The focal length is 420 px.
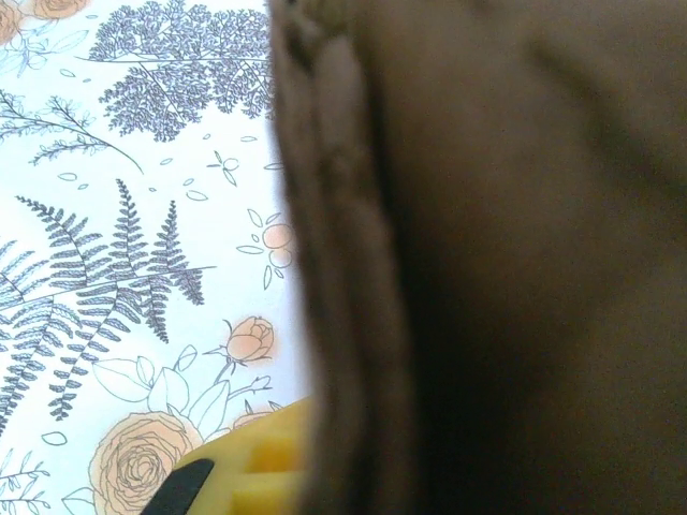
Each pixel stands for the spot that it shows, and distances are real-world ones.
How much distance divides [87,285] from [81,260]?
12 mm

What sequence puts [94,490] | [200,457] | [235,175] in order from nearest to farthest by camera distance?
[200,457] < [94,490] < [235,175]

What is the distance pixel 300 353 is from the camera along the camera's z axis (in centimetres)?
16.2

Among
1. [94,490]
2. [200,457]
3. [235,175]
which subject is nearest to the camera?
[200,457]

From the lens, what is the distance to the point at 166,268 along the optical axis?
0.17 m

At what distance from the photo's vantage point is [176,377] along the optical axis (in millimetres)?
159

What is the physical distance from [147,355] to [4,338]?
0.06m

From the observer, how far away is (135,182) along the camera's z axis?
7.31 inches

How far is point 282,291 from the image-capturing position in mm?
170

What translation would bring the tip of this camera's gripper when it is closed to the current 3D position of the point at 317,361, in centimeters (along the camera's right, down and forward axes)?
(-1.3, 0.5, 6.8)

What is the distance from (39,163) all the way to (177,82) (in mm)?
73

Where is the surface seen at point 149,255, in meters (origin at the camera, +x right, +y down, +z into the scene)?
(-0.083, -0.001, 0.174)

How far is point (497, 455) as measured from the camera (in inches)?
2.53

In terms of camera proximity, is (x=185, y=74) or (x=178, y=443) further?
(x=185, y=74)

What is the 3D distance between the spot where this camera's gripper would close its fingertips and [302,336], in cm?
7.3

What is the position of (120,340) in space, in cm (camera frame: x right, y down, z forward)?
(-8.9, 3.2, 16.3)

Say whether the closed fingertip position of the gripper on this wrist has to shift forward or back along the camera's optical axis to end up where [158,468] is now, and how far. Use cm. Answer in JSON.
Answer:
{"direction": "forward", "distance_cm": 5.5}

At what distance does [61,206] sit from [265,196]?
0.293 feet

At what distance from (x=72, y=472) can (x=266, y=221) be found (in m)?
0.12

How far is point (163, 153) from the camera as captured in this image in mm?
191

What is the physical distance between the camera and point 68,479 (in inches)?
5.78

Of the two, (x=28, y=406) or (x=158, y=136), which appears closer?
(x=28, y=406)

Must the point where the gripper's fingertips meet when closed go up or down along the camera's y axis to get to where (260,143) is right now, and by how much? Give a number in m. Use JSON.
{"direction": "up", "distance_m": 0.087}

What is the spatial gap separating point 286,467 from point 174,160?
157 millimetres

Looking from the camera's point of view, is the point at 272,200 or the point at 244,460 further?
the point at 272,200

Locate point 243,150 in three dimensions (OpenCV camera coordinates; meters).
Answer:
(-0.048, -0.049, 0.192)

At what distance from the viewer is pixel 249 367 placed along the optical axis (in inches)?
6.31
